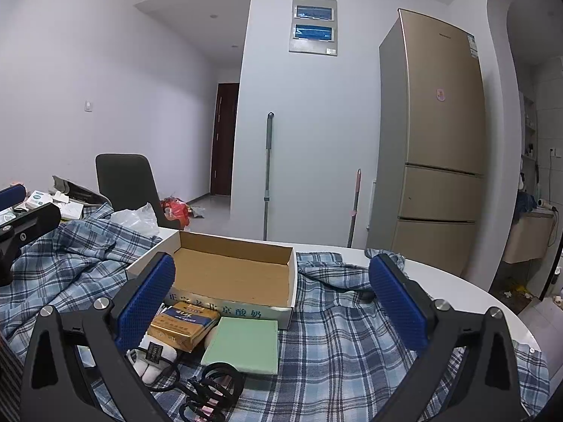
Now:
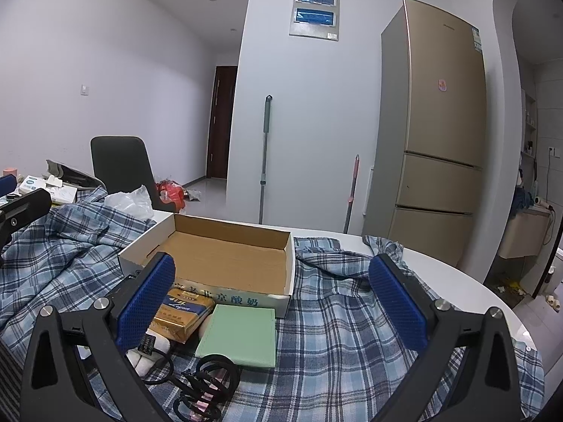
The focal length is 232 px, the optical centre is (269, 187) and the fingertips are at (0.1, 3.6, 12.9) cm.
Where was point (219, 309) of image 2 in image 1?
[224, 322]
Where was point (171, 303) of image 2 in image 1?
[178, 315]
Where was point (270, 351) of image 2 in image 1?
[272, 360]
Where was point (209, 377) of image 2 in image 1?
[214, 383]
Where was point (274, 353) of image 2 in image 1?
[277, 362]
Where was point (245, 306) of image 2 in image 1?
[249, 318]
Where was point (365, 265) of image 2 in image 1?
[366, 277]
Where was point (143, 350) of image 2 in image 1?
[151, 358]
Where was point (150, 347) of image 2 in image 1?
[157, 355]
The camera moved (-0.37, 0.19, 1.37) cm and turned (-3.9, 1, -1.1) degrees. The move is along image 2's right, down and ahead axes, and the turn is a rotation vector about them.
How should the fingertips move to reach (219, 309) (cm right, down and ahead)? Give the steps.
Match in image 1: (224, 322)
Lens distortion: too large to triangulate
Depth by eye ≈ 23.4 cm
Right of the camera ≈ -5.8 cm
Down from the camera ≈ 14.0 cm
From the fingertips = (right, down, depth) - fingertips = (-5.8, 14.0, 23.4) - (0.1, 3.6, 12.9) = (-5.9, 10.4, 10.5) cm
Between the fingers? no
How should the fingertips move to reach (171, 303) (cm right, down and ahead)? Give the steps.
Match in image 1: (178, 315)
Lens distortion: too large to triangulate
Depth by eye ≈ 21.4 cm
Right of the camera ≈ -10.7 cm
Down from the camera ≈ 12.7 cm
From the fingertips = (right, down, depth) - fingertips = (-10.7, 12.7, 21.4) - (0.1, 3.6, 12.9) = (-10.8, 9.1, 8.5) cm
Between the fingers? no
